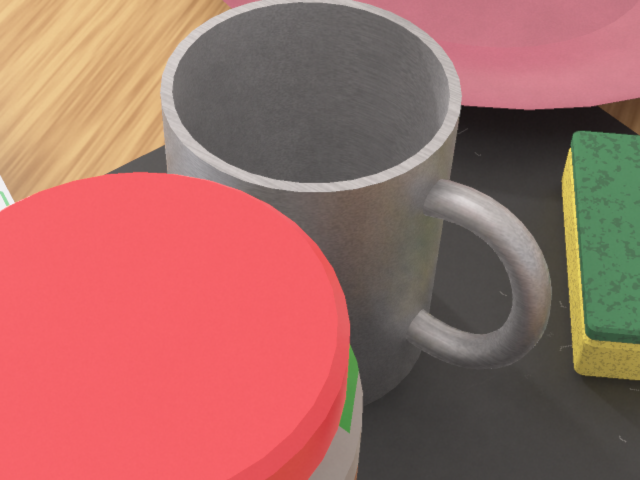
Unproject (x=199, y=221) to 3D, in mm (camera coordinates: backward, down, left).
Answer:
(-195, -3, 20)

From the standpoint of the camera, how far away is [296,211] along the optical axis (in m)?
0.283

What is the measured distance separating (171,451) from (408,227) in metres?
0.146

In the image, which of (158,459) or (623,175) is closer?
(158,459)

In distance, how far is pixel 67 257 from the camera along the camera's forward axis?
0.189 m

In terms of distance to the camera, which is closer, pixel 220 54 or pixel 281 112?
pixel 220 54

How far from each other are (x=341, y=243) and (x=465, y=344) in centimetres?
5.9

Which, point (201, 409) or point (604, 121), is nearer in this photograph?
point (201, 409)

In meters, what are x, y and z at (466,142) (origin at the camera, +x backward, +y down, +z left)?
(-0.429, -0.035, -0.053)

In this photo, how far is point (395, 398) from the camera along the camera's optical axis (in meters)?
0.353

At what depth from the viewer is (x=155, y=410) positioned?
0.170 m

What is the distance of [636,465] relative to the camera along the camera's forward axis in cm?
34.0

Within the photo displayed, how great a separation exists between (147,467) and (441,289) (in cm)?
22.8

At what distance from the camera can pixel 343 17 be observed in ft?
1.085

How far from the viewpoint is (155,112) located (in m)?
0.439

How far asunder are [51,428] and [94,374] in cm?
1.1

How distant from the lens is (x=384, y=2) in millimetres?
478
